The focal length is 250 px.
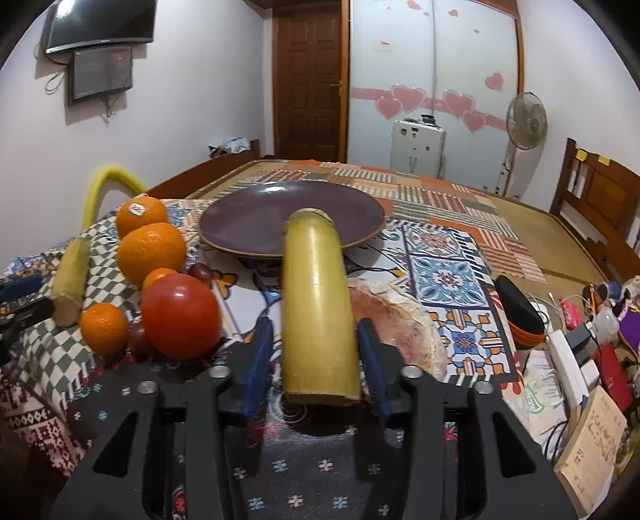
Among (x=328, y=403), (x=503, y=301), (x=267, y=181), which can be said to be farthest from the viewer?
(x=267, y=181)

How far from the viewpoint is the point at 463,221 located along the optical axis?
74.2 cm

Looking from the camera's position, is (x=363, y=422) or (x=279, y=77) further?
(x=279, y=77)

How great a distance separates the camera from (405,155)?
1.53m

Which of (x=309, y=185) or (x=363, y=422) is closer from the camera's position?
(x=363, y=422)

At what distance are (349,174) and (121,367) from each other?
1144mm

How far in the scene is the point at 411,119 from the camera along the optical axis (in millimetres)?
1470

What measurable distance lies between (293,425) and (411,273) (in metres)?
0.16

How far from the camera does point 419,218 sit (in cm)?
73.5

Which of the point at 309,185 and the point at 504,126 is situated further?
the point at 504,126

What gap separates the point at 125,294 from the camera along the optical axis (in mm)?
174

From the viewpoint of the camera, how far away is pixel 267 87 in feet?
7.49

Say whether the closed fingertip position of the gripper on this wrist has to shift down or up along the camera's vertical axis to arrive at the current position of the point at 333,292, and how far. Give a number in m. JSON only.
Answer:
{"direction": "up", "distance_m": 0.024}

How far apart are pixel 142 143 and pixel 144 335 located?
1.56 metres

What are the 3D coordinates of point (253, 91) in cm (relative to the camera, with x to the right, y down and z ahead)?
(-63.3, -186.5, 212.0)

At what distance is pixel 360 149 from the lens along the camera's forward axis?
194.4cm

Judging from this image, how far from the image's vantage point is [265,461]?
8.5 centimetres

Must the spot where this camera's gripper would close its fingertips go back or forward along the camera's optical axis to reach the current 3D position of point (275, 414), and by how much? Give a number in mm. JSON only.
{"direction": "back", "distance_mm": 23}

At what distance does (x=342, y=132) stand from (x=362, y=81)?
49.5 cm

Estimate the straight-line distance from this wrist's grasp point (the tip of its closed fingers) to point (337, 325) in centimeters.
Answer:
2.6

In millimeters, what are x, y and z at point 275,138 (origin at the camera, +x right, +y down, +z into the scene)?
(-445, -1512, 2645)

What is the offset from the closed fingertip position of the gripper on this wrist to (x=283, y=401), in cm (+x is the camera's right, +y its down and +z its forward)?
(-1.6, 3.3, -1.7)

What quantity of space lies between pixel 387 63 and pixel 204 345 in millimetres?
2222

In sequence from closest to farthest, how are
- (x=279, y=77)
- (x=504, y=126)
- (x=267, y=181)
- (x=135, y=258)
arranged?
(x=135, y=258) < (x=267, y=181) < (x=504, y=126) < (x=279, y=77)

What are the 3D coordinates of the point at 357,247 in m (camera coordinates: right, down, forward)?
(0.043, -0.017, 0.237)

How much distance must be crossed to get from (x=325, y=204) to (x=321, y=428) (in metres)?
0.24

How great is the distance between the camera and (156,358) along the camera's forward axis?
12.5 centimetres
